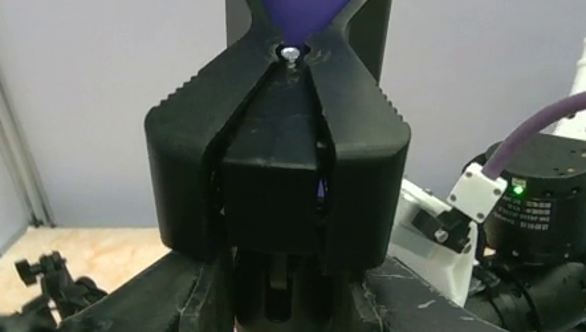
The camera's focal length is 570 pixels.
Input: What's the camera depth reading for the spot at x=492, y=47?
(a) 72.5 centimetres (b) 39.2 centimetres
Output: a
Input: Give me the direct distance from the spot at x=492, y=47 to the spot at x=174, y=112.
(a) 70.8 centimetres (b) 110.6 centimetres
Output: a
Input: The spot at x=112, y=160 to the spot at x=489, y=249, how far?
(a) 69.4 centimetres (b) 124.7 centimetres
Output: a
